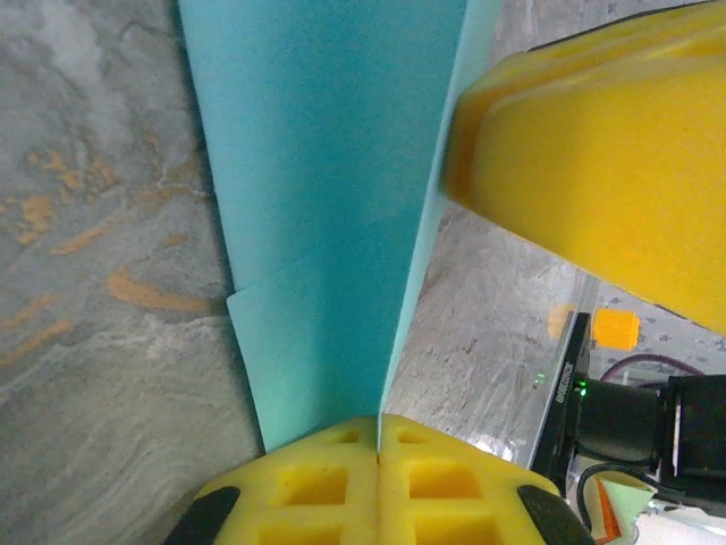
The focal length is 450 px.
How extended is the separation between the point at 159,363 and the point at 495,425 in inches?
7.09

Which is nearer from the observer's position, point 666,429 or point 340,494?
point 340,494

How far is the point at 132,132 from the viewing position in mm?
55

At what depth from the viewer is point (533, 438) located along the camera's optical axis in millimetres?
289

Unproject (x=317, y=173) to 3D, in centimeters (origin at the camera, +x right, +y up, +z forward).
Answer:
(-0.8, 1.5, 6.9)

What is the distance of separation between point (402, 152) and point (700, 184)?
37mm

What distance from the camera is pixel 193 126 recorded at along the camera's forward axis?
0.202 feet

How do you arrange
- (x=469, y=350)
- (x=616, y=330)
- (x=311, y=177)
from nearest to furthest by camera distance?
(x=311, y=177) < (x=469, y=350) < (x=616, y=330)

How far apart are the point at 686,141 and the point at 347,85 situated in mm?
43

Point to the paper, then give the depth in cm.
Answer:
(328, 204), 7.1 cm

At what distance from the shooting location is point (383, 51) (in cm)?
6.1

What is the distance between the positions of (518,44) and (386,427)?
0.567 ft

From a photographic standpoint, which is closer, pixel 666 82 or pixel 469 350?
pixel 666 82

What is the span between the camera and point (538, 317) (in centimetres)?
26.4

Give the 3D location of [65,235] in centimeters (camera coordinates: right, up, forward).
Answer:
(-3.4, 0.4, 4.9)

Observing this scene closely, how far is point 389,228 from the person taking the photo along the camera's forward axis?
7.1 cm

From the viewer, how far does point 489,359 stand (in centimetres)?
18.9

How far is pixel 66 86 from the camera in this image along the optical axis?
0.158ft
